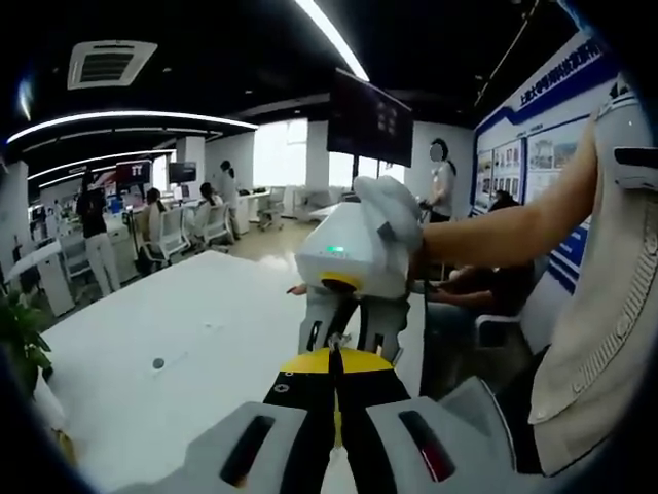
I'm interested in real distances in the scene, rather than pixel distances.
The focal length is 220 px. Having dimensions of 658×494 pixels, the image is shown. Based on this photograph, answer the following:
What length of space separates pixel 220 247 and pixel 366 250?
3.779 meters

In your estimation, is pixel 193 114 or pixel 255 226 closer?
pixel 193 114

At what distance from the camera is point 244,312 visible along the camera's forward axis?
65.5cm

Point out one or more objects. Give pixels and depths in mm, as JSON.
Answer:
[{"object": "hanging monitor", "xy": [370, 118], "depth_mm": 808}, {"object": "table", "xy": [185, 341], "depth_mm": 478}]

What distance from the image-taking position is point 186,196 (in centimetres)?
312.4

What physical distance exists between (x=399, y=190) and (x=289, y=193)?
17.069 ft

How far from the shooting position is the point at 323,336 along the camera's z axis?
0.171 m

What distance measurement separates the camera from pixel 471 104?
2616 mm

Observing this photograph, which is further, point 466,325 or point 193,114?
point 193,114

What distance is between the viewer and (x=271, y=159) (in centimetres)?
519.8

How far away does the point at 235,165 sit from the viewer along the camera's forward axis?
218.33 inches

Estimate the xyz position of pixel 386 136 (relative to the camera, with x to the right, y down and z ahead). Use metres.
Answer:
(0.246, -0.515, 0.902)

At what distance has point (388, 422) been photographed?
0.044 metres

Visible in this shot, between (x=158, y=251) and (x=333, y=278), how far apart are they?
108.18 inches

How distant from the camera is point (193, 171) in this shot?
302.8 cm

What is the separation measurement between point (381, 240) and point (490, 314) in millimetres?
1101

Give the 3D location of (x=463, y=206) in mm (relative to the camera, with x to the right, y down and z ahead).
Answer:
(2704, -842, 3903)

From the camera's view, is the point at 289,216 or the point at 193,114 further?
the point at 289,216
